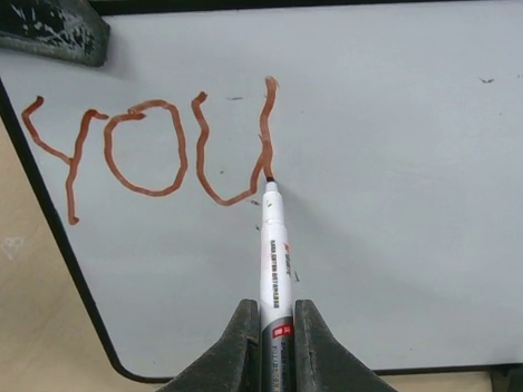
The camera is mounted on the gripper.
The short red-brown stroke at column 135, row 113 — how wide is it in reality?
Answer:
33 millimeters
distance from the marker at column 273, row 336 to the short red-brown stroke at column 135, row 113?
Answer:
111 millimeters
How far does the camera sit from the short red-brown stroke at column 135, row 113?
Answer:
179 millimeters
Looking at this photo, is the marker at column 273, row 336 or the board at column 503, row 136 farther from where the picture was taken?
Answer:
the board
